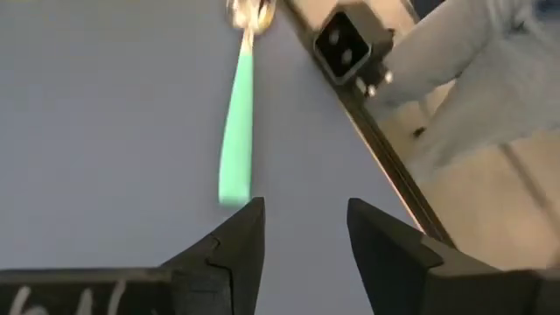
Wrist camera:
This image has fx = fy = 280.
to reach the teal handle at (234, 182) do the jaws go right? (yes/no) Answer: no
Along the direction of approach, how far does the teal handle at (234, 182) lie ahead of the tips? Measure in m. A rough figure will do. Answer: ~0.06 metres
